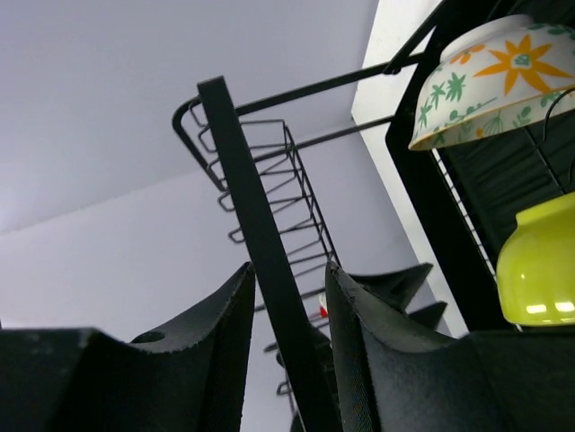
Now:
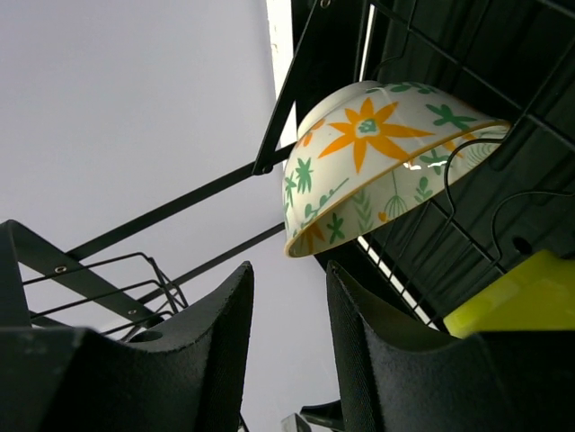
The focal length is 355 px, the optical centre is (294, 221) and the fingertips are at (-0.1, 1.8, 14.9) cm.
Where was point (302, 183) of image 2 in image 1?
[452, 93]
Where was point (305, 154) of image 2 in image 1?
[460, 70]
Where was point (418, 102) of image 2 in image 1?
[567, 47]
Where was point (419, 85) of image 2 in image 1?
[570, 31]
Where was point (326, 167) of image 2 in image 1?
[478, 85]
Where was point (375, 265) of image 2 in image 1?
[441, 175]
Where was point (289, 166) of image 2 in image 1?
[439, 76]
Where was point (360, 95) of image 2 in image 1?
[520, 30]
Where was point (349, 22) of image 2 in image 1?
out of view
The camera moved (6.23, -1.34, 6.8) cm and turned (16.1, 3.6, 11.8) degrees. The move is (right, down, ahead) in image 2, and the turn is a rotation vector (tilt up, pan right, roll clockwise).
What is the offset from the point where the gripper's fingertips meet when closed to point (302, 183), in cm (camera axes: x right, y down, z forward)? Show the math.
In image 1: (452, 93)
Lens distortion: small
With the camera's turn undone = (452, 93) rotated by (-16.1, -3.6, -11.8) degrees = (400, 175)
Parallax in x = 400 − 302 = 98 px
Pixels from centre = 400 − 294 = 106 px
Depth = (focal length × move right − pixels from centre × move ahead) ÷ parallax = (355 × 6.23 − 106 × 6.8) ÷ 98 = (2211.65 − 720.8) ÷ 98 = 1490.85 ÷ 98 = 15.2 cm
Right of the camera = (x − centre x) × depth ÷ focal length = (302 − 294) × 15.2 ÷ 355 = 0.3 cm
Down from the camera = (y − centre y) × depth ÷ focal length = (183 − 221) × 15.2 ÷ 355 = -1.6 cm
Offset = (right, down, depth) − fingertips = (0.3, -1.6, 15.2) − (-0.1, 1.8, 14.9) = (0.4, -3.4, 0.3) cm
If I closed now, would that point be between the fingertips? no
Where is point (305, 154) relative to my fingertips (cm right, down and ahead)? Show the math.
In image 1: (460, 70)
Lens distortion: small
With the camera's turn undone = (460, 70) rotated by (-16.1, -3.6, -11.8) degrees = (400, 155)
Parallax in x = 400 − 305 = 95 px
Pixels from centre = 400 − 294 = 106 px
Depth = (focal length × move right − pixels from centre × move ahead) ÷ parallax = (355 × 6.23 − 106 × 6.8) ÷ 95 = (2211.65 − 720.8) ÷ 95 = 1490.85 ÷ 95 = 15.7 cm
Right of the camera = (x − centre x) × depth ÷ focal length = (305 − 294) × 15.7 ÷ 355 = 0.5 cm
Down from the camera = (y − centre y) × depth ÷ focal length = (154 − 221) × 15.7 ÷ 355 = -3.0 cm
Offset = (right, down, depth) − fingertips = (0.5, -3.0, 15.7) − (-0.1, 1.8, 14.9) = (0.6, -4.8, 0.8) cm
If I closed now, would that point be between the fingertips? no
